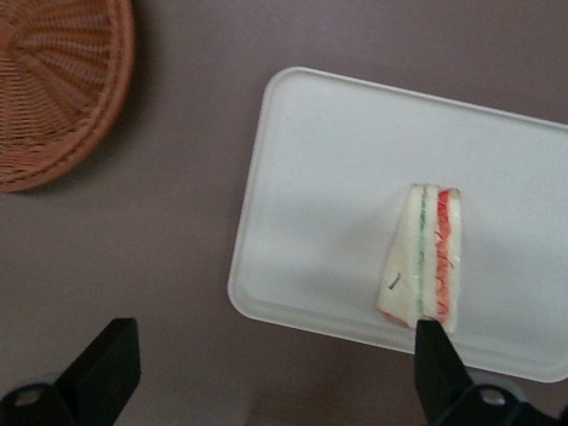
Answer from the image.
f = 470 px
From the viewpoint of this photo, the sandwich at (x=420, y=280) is 45.2 cm away.
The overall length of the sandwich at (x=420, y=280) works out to 14.3 cm.
